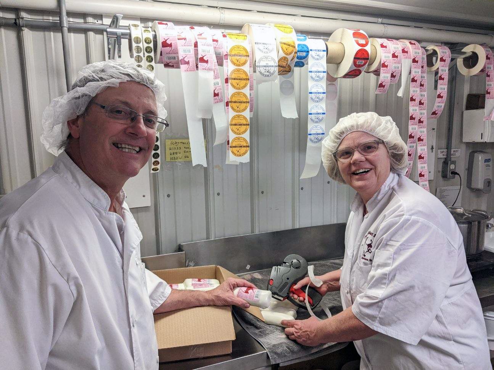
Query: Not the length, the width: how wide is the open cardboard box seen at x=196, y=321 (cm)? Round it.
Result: roughly 30 cm
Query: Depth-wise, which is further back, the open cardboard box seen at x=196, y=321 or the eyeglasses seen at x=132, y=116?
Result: The open cardboard box, it's more distant.
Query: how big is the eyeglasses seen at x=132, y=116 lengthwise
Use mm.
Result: About 186 mm, I think.
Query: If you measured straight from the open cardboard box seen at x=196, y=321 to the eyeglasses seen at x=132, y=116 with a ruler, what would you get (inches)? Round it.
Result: roughly 23 in
